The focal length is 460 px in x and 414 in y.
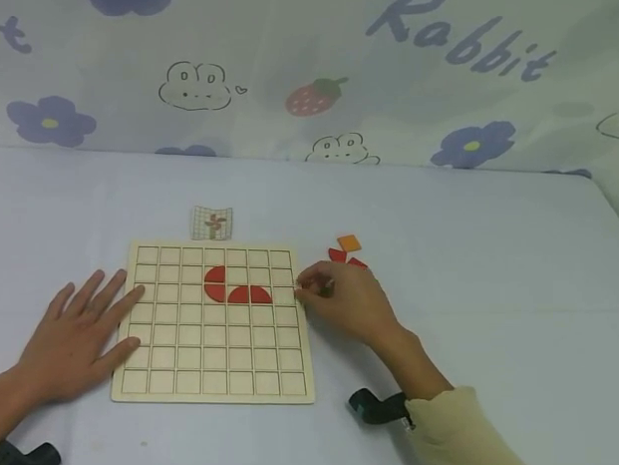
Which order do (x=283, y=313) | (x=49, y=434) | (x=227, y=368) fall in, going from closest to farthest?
1. (x=49, y=434)
2. (x=227, y=368)
3. (x=283, y=313)

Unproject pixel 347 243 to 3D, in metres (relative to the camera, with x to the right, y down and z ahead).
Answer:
(0.050, 0.016, 0.664)

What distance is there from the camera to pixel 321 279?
23.49 inches

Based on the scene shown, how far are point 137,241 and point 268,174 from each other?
23.6 cm

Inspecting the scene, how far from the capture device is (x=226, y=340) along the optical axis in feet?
1.758

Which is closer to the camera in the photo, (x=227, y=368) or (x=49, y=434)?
(x=49, y=434)

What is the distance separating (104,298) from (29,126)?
29.8 centimetres

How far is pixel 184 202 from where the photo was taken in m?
0.635

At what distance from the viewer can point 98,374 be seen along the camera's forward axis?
464 millimetres

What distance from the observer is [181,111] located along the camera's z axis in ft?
1.985

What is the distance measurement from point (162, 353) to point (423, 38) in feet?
1.625

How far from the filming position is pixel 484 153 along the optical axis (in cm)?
78.4

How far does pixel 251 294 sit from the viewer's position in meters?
0.576

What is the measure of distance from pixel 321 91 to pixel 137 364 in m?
0.435

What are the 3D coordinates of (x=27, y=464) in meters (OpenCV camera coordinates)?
(-0.255, 0.237, 0.389)

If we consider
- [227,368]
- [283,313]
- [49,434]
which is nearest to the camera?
[49,434]

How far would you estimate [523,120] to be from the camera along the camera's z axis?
722 millimetres

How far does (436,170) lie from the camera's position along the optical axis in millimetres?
799

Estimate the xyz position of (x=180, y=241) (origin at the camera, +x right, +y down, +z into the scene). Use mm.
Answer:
(-171, 14, 600)

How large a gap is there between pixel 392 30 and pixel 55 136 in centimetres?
47.0

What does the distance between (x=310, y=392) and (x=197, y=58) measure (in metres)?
0.446

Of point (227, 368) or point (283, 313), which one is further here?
point (283, 313)

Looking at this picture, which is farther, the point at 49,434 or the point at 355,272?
the point at 355,272
